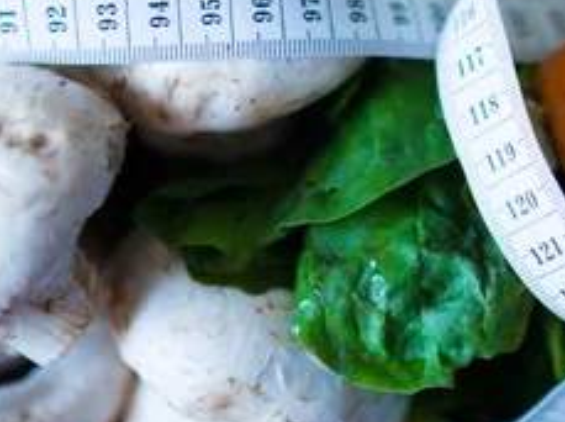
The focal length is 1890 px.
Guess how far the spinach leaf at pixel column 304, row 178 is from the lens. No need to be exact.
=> The spinach leaf at pixel column 304, row 178 sits about 40 cm away.
